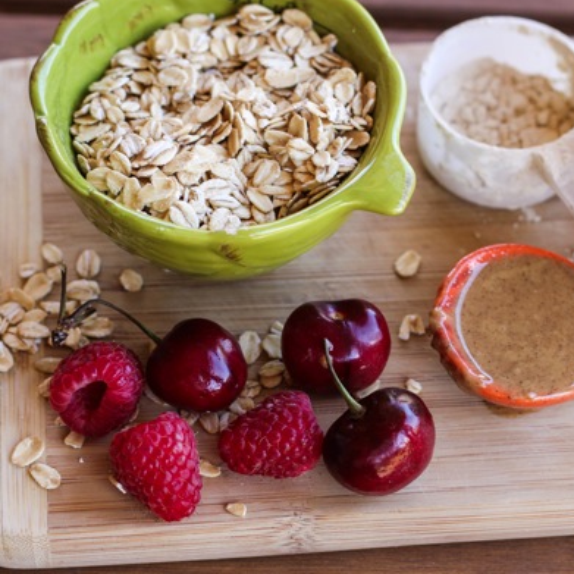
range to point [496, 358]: 15.9 inches
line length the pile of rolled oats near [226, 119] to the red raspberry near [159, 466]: 3.1 inches
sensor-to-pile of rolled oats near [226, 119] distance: 16.0 inches
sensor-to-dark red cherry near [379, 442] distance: 15.0 inches
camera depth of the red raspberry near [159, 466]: 14.9 inches
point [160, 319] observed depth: 16.3 inches
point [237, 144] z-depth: 15.8 inches
